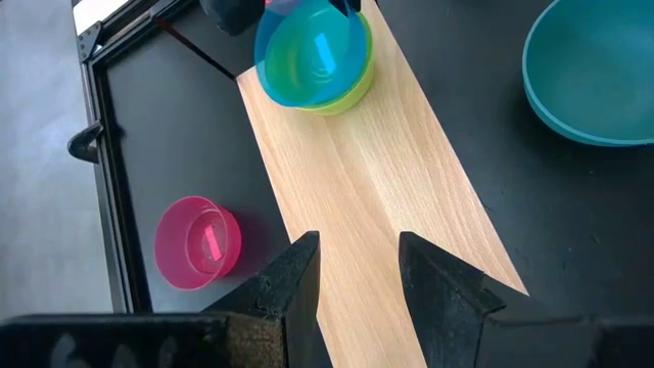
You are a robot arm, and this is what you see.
Locate a blue bowl with one point.
308,51
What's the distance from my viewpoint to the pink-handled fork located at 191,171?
No pink-handled fork in view, so I can't say.
At which pixel can you see a black tabletop, and how far away, in inches?
175,153, 20.1 in
Where in the image can you see the yellow-green bowl?
342,98
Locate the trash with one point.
This photo doesn't show any trash.
